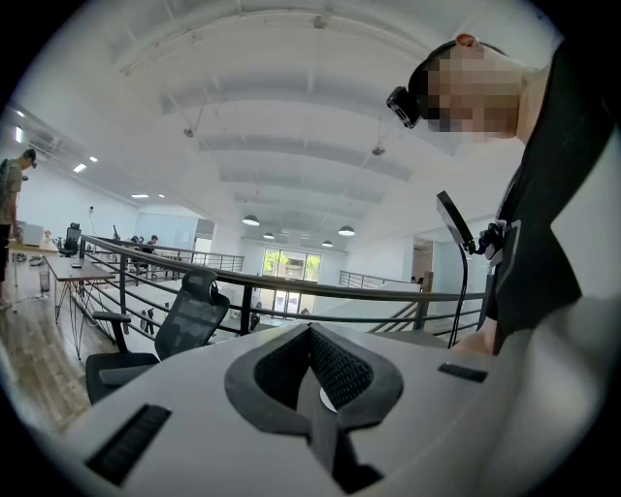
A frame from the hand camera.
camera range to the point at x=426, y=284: 2.77 m.
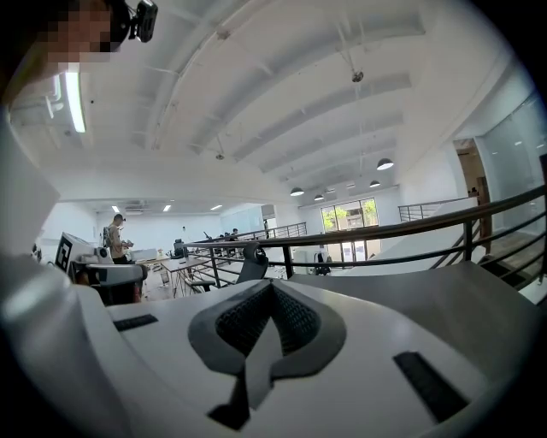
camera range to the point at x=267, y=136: 3.62 m.
